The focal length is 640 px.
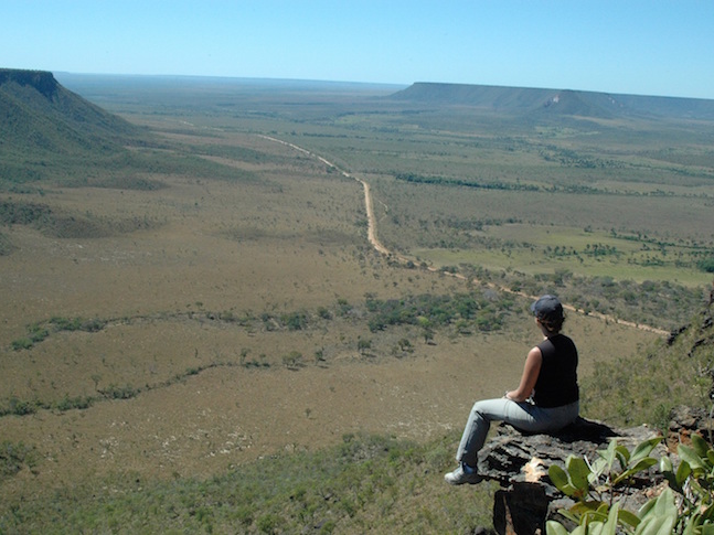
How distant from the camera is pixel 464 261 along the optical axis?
41369 millimetres

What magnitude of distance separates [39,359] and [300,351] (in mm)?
8991

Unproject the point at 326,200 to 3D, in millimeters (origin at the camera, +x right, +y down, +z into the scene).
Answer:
(-2893, -6305, 59721)

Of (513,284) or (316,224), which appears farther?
(316,224)

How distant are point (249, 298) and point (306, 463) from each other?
15878 millimetres

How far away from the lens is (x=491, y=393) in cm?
2043

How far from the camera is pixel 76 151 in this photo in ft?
222

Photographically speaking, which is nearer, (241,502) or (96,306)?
(241,502)

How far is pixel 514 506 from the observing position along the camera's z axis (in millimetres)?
4757

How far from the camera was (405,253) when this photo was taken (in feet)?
140

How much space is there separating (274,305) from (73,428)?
13.1m

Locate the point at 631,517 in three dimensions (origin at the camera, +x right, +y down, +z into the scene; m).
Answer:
(0.93, 0.84, 2.15)

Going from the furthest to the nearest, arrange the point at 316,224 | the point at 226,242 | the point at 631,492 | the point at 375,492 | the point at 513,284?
the point at 316,224 → the point at 226,242 → the point at 513,284 → the point at 375,492 → the point at 631,492

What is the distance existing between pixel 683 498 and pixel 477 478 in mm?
2901

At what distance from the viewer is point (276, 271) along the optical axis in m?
35.4

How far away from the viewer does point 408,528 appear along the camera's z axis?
986 centimetres

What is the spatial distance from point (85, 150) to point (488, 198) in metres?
43.6

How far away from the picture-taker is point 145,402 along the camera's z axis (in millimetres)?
19052

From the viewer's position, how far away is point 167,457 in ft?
52.7

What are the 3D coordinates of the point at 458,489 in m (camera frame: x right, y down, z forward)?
(1.68, 3.67, 10.55)

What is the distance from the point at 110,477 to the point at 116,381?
5.92 metres

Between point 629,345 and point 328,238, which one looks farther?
point 328,238

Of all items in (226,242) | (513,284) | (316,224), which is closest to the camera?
(513,284)
